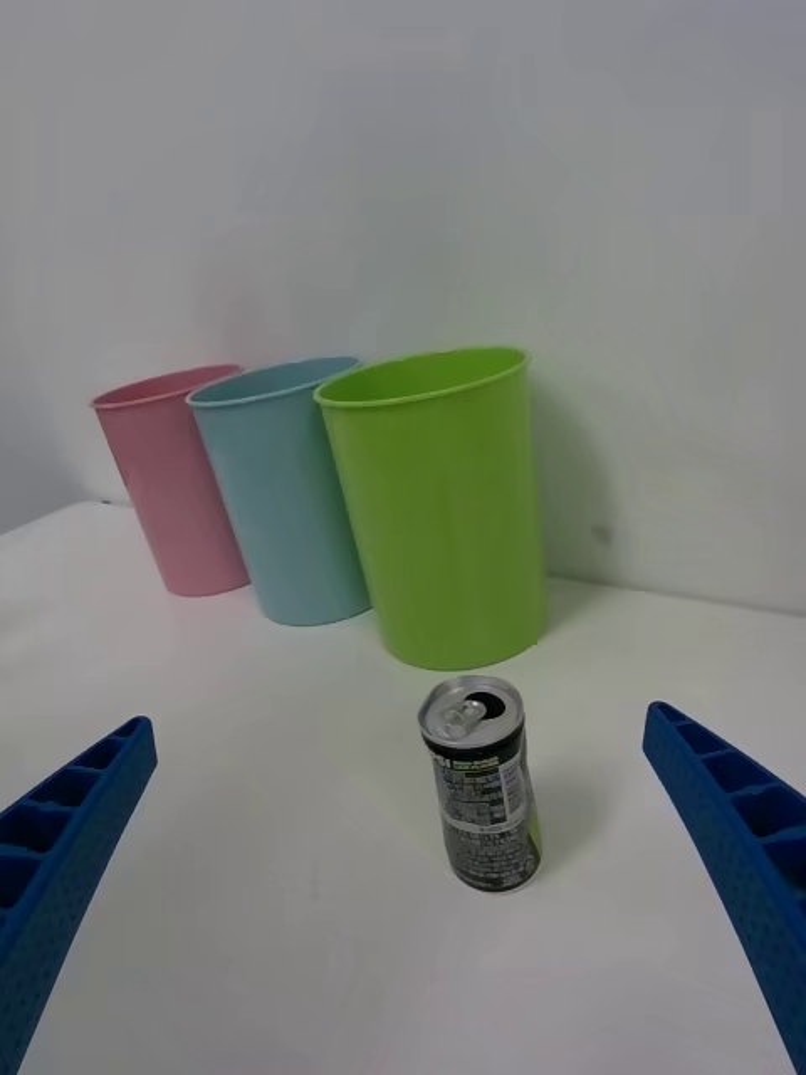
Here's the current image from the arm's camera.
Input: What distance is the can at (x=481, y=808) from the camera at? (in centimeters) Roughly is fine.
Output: 31
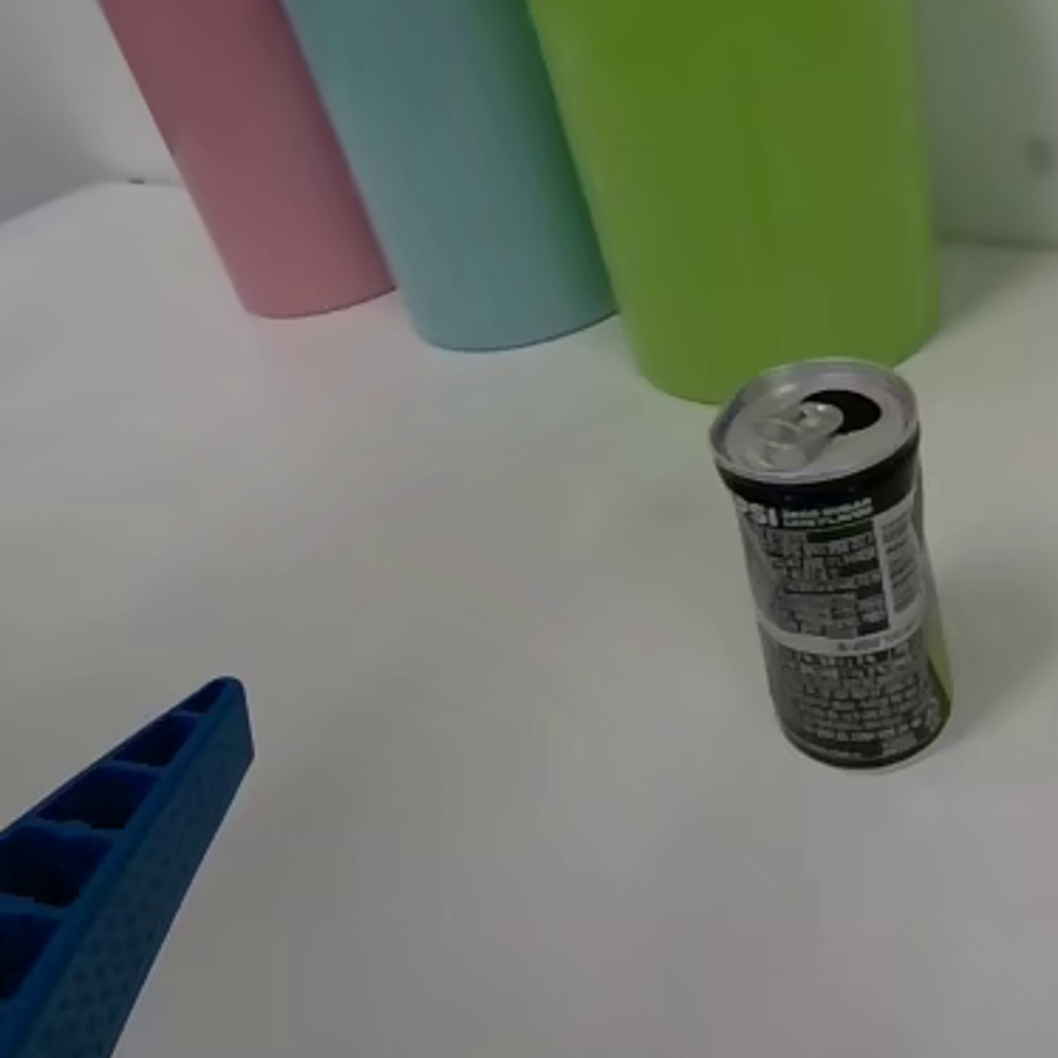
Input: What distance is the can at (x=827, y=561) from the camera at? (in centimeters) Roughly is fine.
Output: 27
